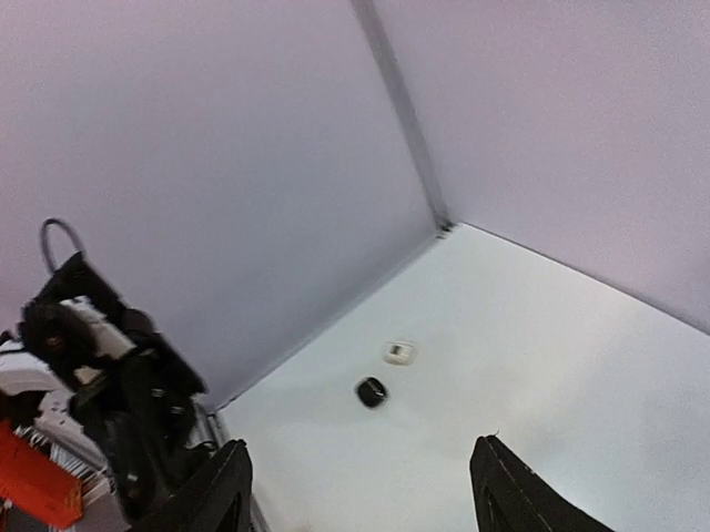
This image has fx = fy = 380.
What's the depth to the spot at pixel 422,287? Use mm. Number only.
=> 775
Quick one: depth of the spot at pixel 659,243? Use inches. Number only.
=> 17.3
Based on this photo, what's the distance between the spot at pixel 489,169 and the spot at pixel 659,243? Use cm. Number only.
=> 34.8
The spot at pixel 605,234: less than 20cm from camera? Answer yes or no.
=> no
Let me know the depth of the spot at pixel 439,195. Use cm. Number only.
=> 88.4
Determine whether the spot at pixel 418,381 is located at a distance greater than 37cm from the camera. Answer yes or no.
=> yes
